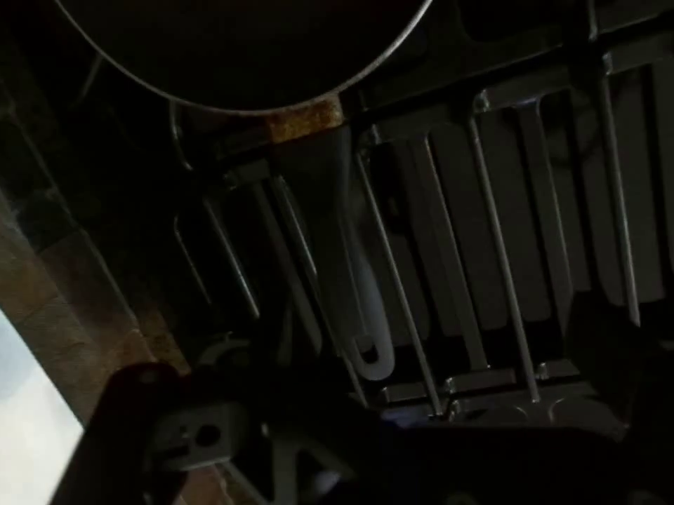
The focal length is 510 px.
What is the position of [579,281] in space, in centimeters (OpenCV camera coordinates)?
(16.2, 2.0, 34.7)

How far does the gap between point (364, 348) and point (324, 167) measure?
10.3 cm

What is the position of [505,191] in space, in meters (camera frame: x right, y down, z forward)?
(0.104, -0.038, 0.321)

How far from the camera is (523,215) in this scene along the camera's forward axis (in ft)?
1.068

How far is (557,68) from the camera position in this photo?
0.277 metres

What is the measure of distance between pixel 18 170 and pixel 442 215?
0.306m

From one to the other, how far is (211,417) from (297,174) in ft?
0.535

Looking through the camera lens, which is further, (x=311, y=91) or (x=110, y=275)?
(x=110, y=275)

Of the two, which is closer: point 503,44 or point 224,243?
point 503,44

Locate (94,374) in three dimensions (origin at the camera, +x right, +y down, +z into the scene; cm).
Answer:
(-18.9, 9.5, 39.7)

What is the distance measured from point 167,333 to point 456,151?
29.2 cm

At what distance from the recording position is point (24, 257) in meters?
0.366

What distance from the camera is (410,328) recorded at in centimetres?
36.3

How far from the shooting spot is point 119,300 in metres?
0.434

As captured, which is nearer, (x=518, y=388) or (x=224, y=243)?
(x=224, y=243)

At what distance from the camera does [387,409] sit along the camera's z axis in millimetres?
410

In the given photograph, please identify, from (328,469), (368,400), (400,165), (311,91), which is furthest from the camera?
(368,400)

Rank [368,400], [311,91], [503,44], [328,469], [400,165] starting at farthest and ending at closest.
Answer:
[368,400] → [400,165] → [503,44] → [311,91] → [328,469]

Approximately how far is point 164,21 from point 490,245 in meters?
0.232

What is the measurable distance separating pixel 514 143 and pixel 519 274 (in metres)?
0.089

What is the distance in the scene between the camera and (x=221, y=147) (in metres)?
0.329

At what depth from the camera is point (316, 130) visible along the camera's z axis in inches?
9.88

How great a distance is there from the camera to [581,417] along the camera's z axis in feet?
1.258
